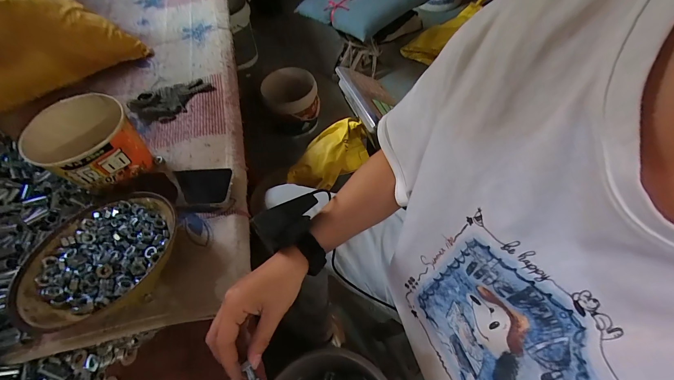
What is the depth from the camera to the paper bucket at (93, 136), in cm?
49.6
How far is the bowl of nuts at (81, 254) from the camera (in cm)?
40.6
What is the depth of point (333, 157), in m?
0.77
